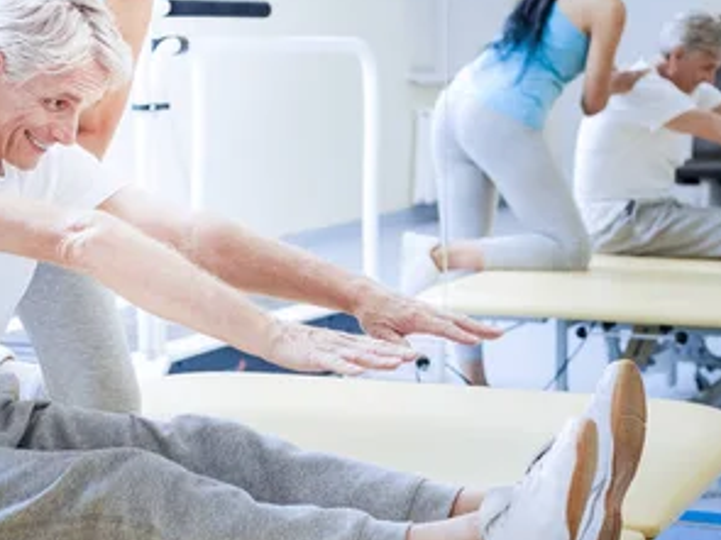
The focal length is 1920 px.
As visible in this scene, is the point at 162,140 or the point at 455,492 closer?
the point at 455,492

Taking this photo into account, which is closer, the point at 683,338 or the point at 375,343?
the point at 375,343

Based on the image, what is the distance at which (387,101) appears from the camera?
3.92 metres

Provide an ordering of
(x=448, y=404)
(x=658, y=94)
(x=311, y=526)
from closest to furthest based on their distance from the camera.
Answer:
(x=311, y=526) → (x=448, y=404) → (x=658, y=94)

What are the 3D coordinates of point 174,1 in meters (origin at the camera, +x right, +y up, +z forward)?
(-0.36, 0.52, 3.67)

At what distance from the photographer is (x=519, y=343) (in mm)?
3854

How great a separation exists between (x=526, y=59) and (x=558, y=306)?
18.6 inches

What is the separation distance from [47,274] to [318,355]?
75 centimetres

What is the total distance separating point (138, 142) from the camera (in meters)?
3.79

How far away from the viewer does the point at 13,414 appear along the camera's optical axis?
2029mm

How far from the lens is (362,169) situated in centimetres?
383

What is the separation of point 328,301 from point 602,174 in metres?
1.58

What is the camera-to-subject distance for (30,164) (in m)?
1.97

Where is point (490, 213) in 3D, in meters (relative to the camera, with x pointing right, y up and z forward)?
(0.26, 0.11, 3.82)

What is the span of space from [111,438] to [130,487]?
7.1 inches

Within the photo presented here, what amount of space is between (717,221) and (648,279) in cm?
18

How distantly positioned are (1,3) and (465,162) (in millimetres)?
2034

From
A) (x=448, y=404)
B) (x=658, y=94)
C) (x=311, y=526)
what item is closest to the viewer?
(x=311, y=526)

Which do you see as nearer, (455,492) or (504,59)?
(455,492)

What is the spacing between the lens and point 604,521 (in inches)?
70.1

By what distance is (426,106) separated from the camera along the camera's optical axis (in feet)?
12.7

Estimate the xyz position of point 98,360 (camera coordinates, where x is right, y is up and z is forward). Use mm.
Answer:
(-334, -116, 2446)

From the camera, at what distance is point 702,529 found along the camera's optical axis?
3.17m
